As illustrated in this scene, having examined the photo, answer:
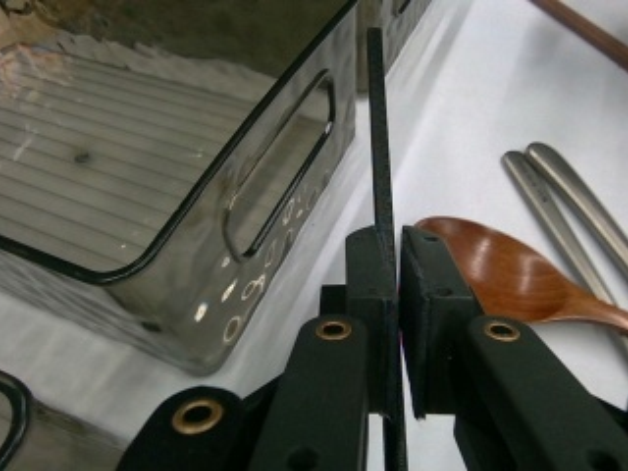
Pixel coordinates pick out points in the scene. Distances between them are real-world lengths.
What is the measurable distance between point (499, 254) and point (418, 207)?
5.0cm

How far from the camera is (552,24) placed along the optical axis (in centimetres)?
28.9

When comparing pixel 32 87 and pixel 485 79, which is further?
pixel 32 87

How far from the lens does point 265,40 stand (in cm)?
22.9

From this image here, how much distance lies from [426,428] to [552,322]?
0.226ft

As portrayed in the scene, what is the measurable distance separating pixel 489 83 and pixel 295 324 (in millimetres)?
193

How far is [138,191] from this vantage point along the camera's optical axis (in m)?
0.222

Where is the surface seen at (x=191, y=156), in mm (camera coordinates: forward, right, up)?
(234, -65, 42)

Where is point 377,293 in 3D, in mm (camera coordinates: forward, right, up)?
(79, 12, -11)

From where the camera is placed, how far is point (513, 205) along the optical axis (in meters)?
0.201

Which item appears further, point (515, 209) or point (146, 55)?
point (146, 55)

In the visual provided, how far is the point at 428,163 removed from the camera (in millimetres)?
220

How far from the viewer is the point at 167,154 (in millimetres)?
236

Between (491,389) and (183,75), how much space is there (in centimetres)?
26.6

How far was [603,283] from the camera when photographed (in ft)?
0.548

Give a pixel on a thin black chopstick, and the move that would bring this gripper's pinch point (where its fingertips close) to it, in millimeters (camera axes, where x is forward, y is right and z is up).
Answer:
(379, 128), offset (6, -2, 37)

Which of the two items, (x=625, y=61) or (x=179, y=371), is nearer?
(x=179, y=371)

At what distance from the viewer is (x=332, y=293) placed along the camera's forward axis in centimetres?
8.7
